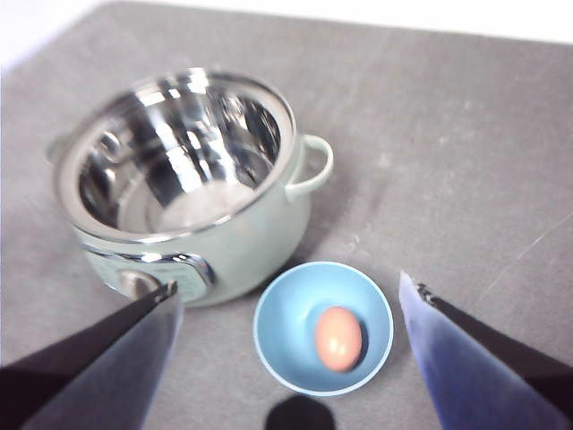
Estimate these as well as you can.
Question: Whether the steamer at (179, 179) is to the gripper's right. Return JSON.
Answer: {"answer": false}

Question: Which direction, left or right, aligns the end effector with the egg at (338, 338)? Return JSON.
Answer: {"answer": "right"}

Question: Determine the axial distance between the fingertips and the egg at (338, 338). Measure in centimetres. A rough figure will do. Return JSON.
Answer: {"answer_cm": 18}

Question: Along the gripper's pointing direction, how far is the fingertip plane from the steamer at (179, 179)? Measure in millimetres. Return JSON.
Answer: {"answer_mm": 353}

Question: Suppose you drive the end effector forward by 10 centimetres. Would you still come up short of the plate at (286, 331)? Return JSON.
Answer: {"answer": true}

